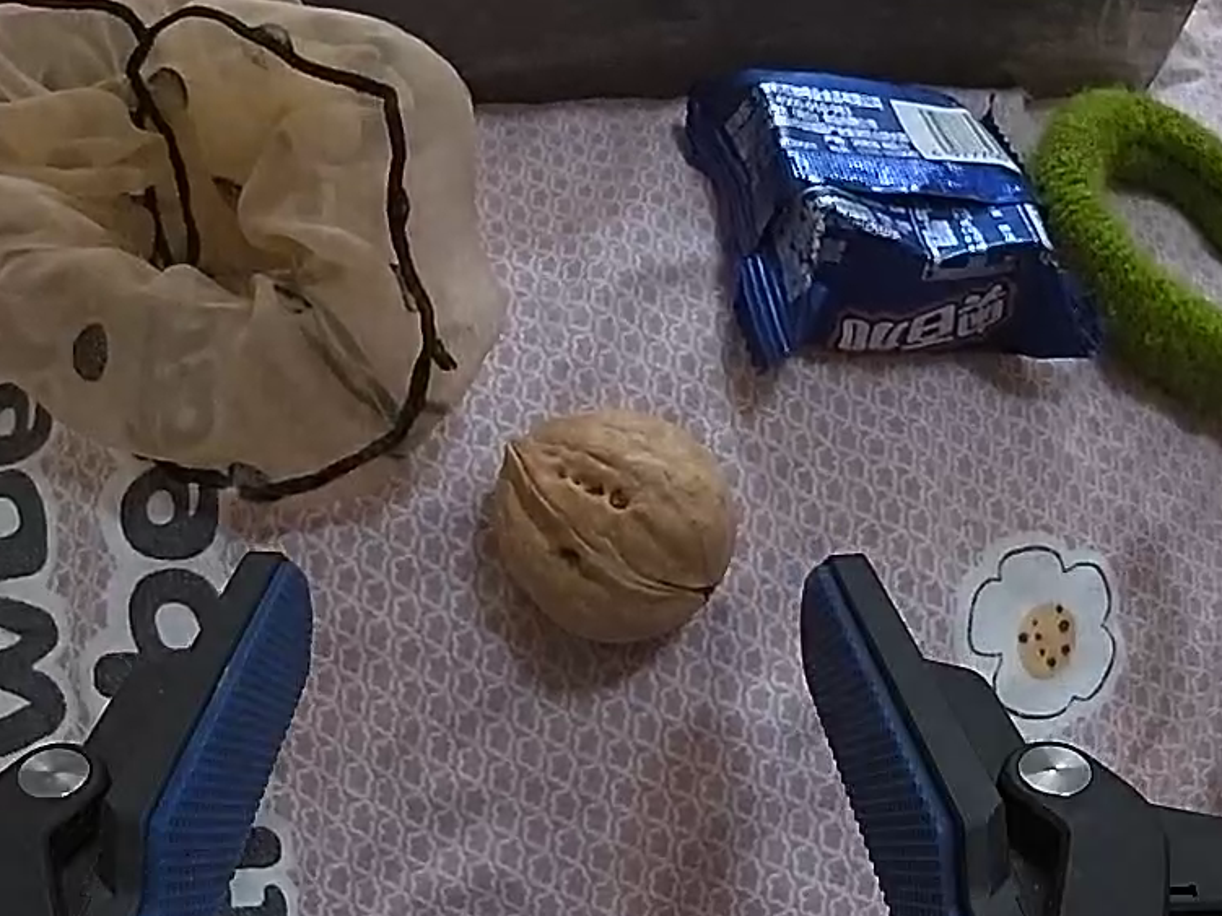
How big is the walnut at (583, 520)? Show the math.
Actual size ~ 3.5 cm
Edge pixels: (486, 499), (733, 554)
Size in the image = sqrt((733 - 486)**2 + (554 - 499)**2) = 253 px
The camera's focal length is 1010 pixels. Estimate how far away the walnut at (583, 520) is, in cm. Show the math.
Distance = focal length * actual size / size in the image = 1010 * 3.5 / 253 = 14.0 cm
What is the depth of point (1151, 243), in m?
0.20
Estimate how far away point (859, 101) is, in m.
0.18
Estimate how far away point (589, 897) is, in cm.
12.5
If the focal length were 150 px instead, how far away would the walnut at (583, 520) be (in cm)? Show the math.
Distance = focal length * actual size / size in the image = 150 * 3.5 / 253 = 2.1 cm
